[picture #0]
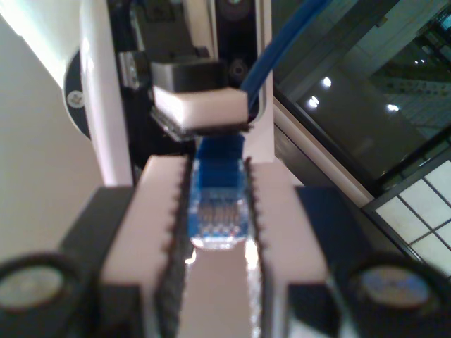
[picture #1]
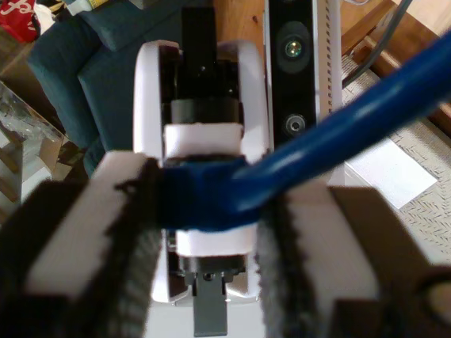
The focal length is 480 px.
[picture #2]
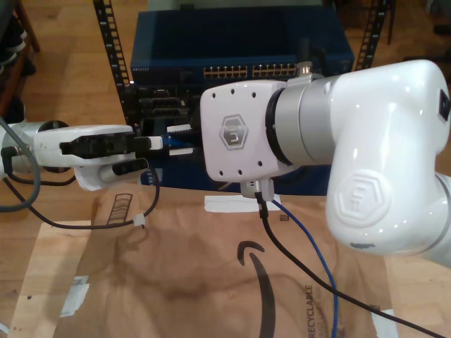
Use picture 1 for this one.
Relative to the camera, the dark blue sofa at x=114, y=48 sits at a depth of 220 cm.
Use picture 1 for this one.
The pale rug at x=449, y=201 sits 146 cm from the camera.
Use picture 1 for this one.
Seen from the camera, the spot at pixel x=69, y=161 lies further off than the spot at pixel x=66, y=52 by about 117 cm.
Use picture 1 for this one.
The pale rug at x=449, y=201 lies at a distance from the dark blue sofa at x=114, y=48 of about 154 cm.
